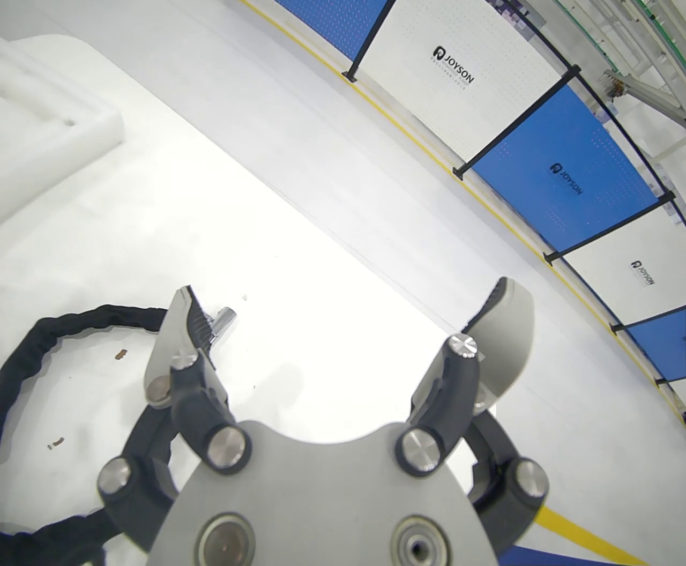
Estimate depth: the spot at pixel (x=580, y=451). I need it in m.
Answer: 1.529 m
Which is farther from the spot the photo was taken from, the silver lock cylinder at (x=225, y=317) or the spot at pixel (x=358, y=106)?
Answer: the spot at pixel (x=358, y=106)
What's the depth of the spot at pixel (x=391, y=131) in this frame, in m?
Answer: 2.199 m
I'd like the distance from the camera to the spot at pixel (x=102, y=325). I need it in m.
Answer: 0.224 m
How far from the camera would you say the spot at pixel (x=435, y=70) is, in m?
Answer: 2.060 m
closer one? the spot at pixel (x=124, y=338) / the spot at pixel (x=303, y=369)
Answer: the spot at pixel (x=124, y=338)
